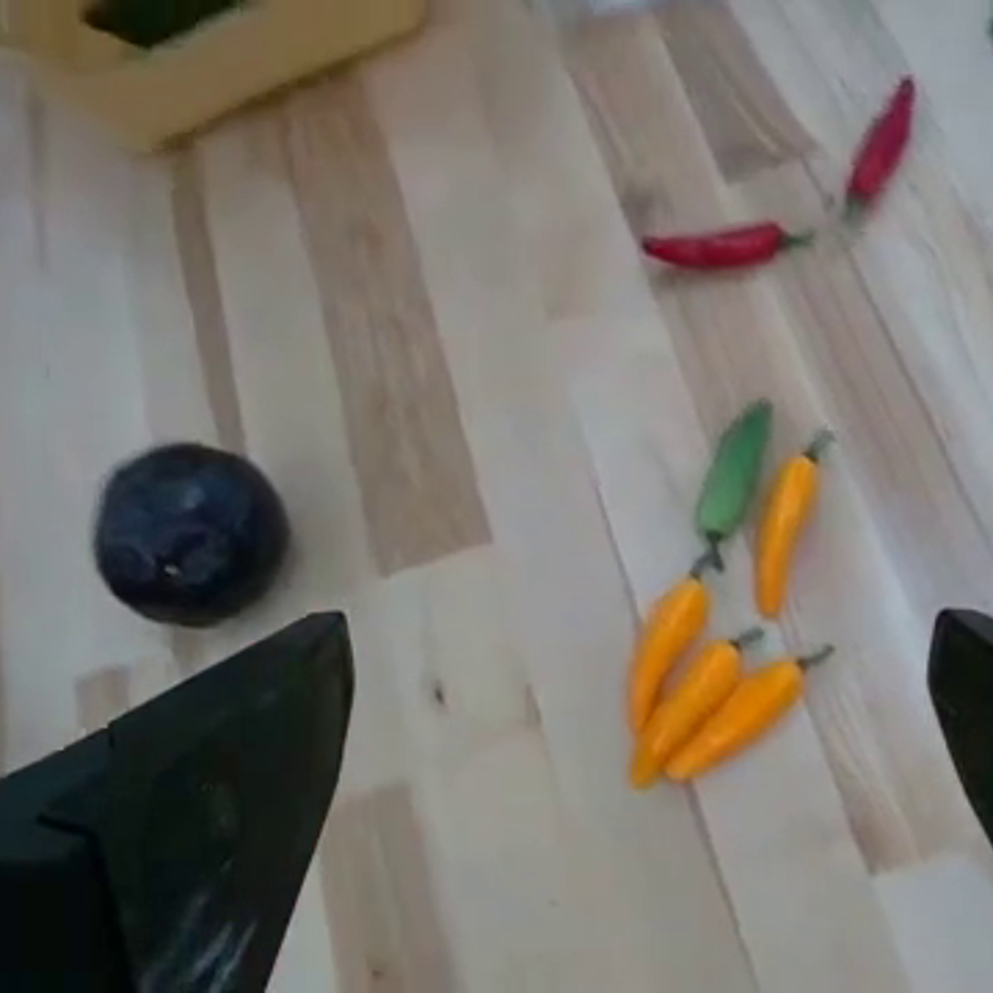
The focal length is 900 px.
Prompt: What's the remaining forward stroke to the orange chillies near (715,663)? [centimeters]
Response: Around 16.4 centimeters.

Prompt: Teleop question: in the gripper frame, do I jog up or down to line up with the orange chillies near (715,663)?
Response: Down.

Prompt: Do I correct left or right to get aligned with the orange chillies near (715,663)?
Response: Right.

